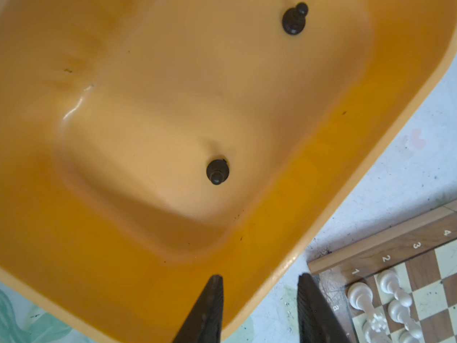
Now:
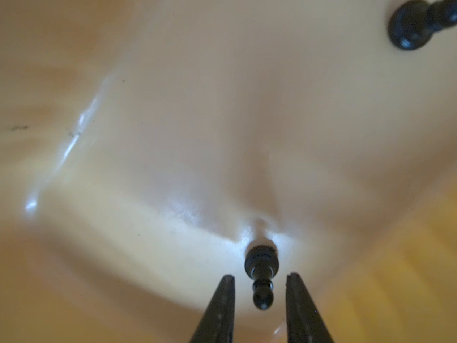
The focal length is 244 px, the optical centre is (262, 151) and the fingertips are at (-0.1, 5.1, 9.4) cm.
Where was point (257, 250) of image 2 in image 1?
[215, 162]
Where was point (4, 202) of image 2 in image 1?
[45, 127]
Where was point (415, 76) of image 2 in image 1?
[300, 49]
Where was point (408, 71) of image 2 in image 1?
[295, 46]
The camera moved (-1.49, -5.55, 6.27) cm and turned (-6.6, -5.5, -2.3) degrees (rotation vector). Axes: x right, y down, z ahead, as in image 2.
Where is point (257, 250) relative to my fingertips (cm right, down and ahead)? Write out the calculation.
Match in image 1: (215, 162)
Lens distortion: small
Corrected for the turn = (215, 162) rotated by (6.6, 5.5, 2.3) degrees = (239, 132)
Parallax in y = 132 - 250 = -118 px
Pixels from centre = 132 - 151 = -19 px
Depth = (focal length × move down - pixels from centre × move ahead) / parallax = (244 × (-5.55) - (-19) × 6.27) / (-118) = (-1354.2 - (-119.13)) / (-118) = -1235.07 / (-118) = 10.5 cm
Right of the camera ≈ -0.2 cm
Down from the camera ≈ 4.0 cm
From the fingertips = (right, down, depth) - fingertips = (-0.2, 4.0, 10.5) - (-0.1, 5.1, 9.4) = (-0.1, -1.1, 1.1) cm
Between the fingers? maybe
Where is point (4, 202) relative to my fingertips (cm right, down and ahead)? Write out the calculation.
Match in image 1: (45, 127)
Lens distortion: small
Corrected for the turn = (45, 127) rotated by (6.6, 5.5, 2.3) degrees = (82, 93)
Parallax in y = 93 - 202 = -109 px
Pixels from centre = 93 - 151 = -58 px
Depth = (focal length × move down - pixels from centre × move ahead) / parallax = (244 × (-5.55) - (-58) × 6.27) / (-109) = (-1354.2 - (-363.66)) / (-109) = -990.54 / (-109) = 9.1 cm
Right of the camera = (x - centre x) × depth / focal length = (4 - 262) × 9.1 / 244 = -9.6 cm
Down from the camera = (y - centre y) × depth / focal length = (202 - 151) × 9.1 / 244 = 1.9 cm
From the fingertips = (right, down, depth) - fingertips = (-9.6, 1.9, 9.1) - (-0.1, 5.1, 9.4) = (-9.5, -3.2, -0.3) cm
Between the fingers? no
